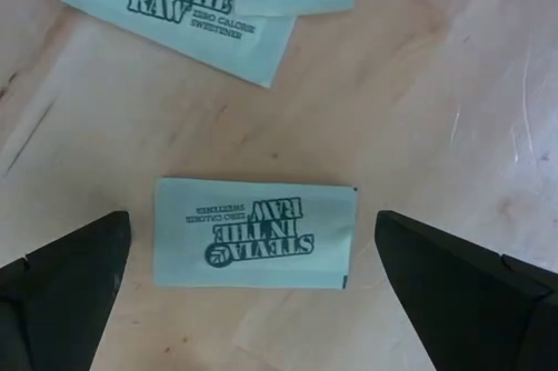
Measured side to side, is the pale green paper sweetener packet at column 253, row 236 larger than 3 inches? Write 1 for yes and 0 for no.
0
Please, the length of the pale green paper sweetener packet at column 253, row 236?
2.5 inches.
